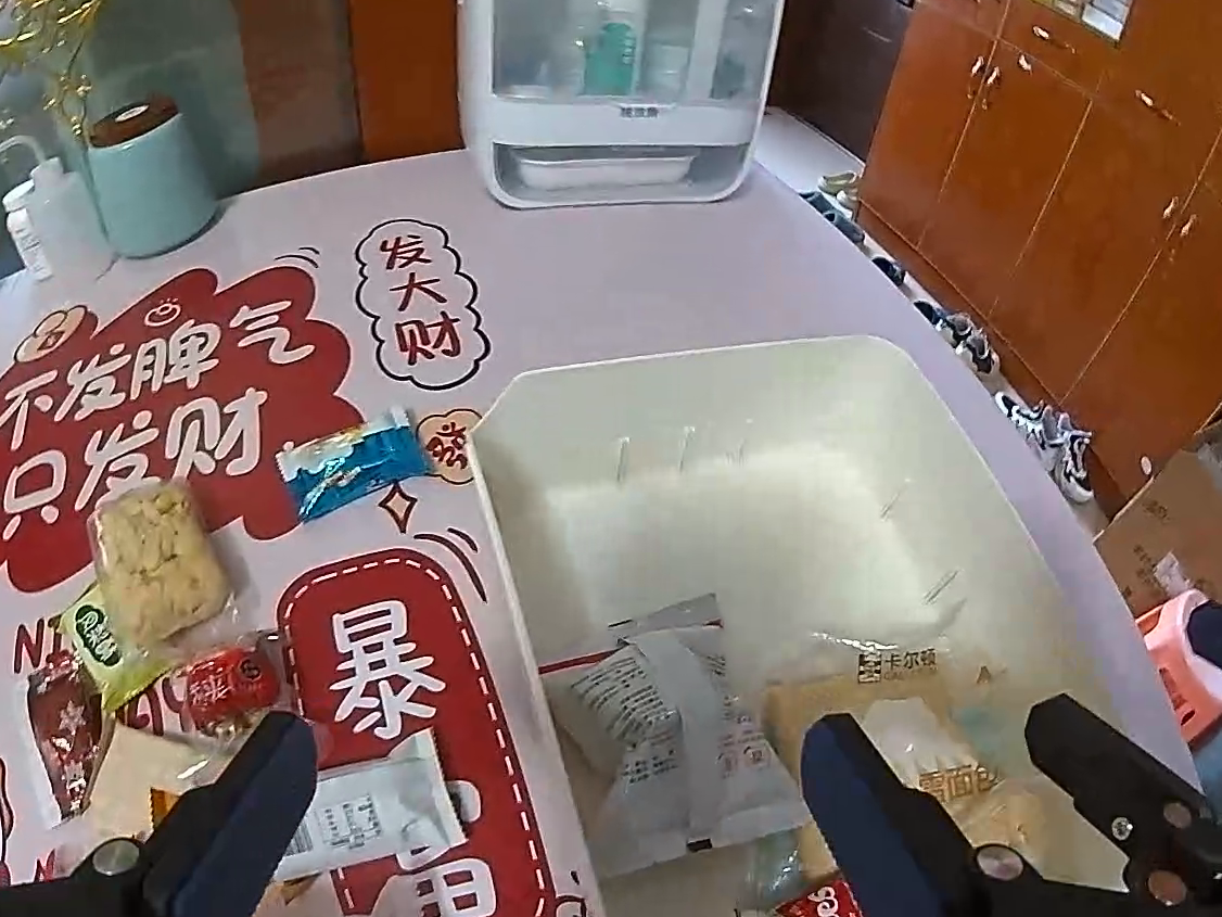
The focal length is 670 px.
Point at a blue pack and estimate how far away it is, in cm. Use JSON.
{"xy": [356, 463], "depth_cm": 34.5}
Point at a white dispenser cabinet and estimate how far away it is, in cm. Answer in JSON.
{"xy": [622, 46], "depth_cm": 42.1}
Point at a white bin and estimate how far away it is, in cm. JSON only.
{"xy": [774, 371], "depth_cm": 32.2}
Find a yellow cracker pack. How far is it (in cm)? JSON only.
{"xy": [157, 567], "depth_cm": 28.7}
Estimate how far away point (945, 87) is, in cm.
132.3
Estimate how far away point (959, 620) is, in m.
0.306
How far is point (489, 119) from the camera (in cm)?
43.9
